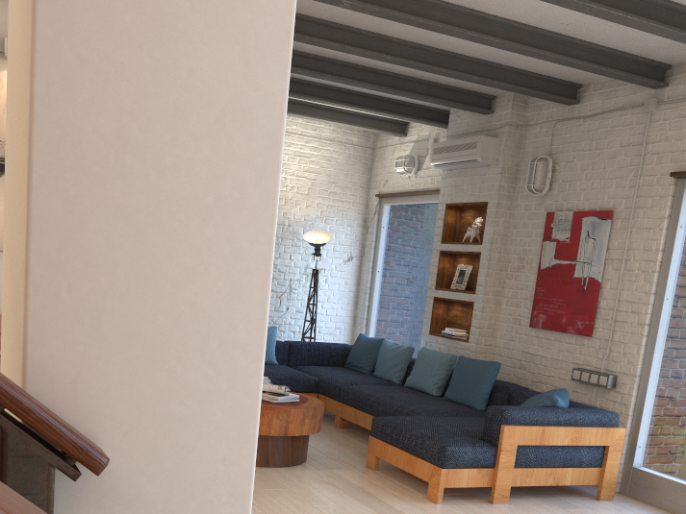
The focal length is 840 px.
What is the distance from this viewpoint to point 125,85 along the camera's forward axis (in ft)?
4.97

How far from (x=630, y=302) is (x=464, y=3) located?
2.41 metres

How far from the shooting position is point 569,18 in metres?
5.59

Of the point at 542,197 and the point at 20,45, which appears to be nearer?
the point at 20,45

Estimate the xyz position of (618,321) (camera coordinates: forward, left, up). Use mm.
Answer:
(6374, -2058, -482)

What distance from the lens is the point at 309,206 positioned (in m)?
9.88

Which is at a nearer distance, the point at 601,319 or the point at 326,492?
the point at 326,492

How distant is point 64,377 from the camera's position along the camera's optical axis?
4.82ft

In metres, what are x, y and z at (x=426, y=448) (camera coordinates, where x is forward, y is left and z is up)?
(5.39, -0.55, -1.24)

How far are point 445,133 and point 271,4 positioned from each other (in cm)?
737

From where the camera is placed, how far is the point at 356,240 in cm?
1015

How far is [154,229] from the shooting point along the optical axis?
1537 mm

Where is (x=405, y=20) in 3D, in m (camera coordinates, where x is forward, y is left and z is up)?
(5.46, -0.37, 1.36)

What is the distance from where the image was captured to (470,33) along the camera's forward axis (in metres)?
5.59

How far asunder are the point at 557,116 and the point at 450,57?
1250 millimetres

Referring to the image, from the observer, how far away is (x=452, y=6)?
5.53m

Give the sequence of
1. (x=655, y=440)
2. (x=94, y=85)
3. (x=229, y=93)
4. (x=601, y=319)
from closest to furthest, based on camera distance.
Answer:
(x=94, y=85)
(x=229, y=93)
(x=655, y=440)
(x=601, y=319)

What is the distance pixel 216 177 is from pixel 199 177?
1.3 inches

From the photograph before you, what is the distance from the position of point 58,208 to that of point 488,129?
6.76 m

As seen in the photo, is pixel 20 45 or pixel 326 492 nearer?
pixel 20 45

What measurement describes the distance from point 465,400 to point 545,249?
4.66 feet

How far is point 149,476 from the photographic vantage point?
154 cm

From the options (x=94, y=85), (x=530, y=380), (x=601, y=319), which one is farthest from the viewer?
(x=530, y=380)
